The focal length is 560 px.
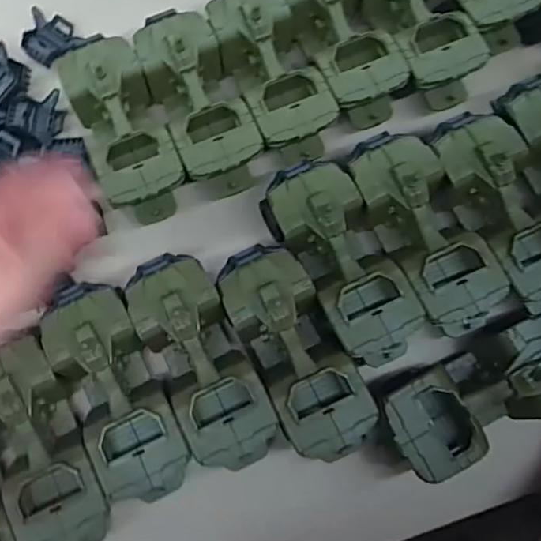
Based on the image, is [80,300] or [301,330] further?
[301,330]

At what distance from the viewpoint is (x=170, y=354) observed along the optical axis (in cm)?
52.3

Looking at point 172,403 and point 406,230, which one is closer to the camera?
point 172,403

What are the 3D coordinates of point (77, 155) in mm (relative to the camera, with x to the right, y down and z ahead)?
(-201, -120, 551)

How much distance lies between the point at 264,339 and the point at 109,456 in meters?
0.17

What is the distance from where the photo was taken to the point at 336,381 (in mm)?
507

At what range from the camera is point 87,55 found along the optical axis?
515 millimetres

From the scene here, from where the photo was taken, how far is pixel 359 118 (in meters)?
0.56

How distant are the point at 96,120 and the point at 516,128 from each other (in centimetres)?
39.9

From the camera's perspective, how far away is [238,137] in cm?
51.5

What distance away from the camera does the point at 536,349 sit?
1.652 ft

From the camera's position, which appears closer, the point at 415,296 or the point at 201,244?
the point at 415,296

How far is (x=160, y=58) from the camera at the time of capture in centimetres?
52.1

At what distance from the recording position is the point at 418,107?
589 mm

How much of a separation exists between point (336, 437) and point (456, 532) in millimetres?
729

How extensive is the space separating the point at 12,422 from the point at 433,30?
1.767 feet

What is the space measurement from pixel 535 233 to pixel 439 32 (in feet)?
0.70

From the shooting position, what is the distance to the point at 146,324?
483 mm

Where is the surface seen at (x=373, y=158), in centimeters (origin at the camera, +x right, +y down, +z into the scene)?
(9.2, -10.4, 52.1)

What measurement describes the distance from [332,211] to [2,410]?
0.33 metres

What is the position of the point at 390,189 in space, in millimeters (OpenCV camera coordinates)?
(105, -74, 514)
